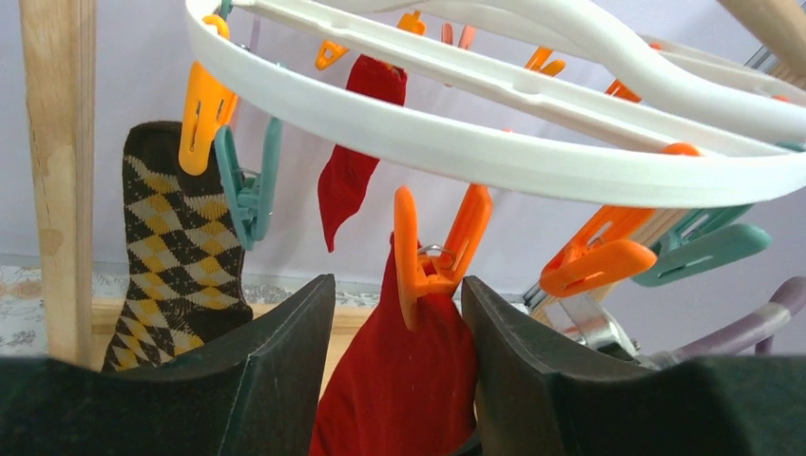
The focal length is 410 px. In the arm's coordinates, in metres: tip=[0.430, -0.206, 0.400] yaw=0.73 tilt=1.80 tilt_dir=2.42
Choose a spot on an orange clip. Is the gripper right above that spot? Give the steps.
Orange clip: pixel (429, 275)
Spot straight below the gripper: (399, 283)
Offset right in the picture ~ 0.004 m
Offset up in the picture ~ -0.008 m
Picture right, in the arm's axes = (cos(yaw), sin(yaw)) = (cos(0.73), sin(0.73)) = (0.745, 0.667)
Picture up, in the arm's axes = (-sin(yaw), cos(yaw)) = (-0.667, 0.745)
Move = offset right * picture right + offset up * picture up = 0.004 * (0.745, 0.667) + (-0.008) * (-0.667, 0.745) = (0.008, -0.003) m
Goal = tip + move = (0.430, -0.206) + (0.008, -0.003) = (0.438, -0.209) m
Length of the move = sqrt(0.008**2 + (-0.003)**2) = 0.009 m
Lined up (within 0.02 m)? 0.009 < 0.02, so yes
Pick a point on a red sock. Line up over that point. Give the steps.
Red sock: pixel (395, 403)
Spot straight below the gripper: (399, 283)
Offset right in the picture ~ 0.014 m
Offset up in the picture ~ -0.028 m
Picture right, in the arm's axes = (cos(yaw), sin(yaw)) = (cos(0.73), sin(0.73)) = (0.745, 0.667)
Picture up, in the arm's axes = (-sin(yaw), cos(yaw)) = (-0.667, 0.745)
Move = offset right * picture right + offset up * picture up = 0.014 * (0.745, 0.667) + (-0.028) * (-0.667, 0.745) = (0.029, -0.012) m
Goal = tip + move = (0.430, -0.206) + (0.029, -0.012) = (0.459, -0.218) m
Length of the move = sqrt(0.029**2 + (-0.012)**2) = 0.031 m
Lined up to begin with (within 0.02 m)? 0.031 >= 0.02, so no
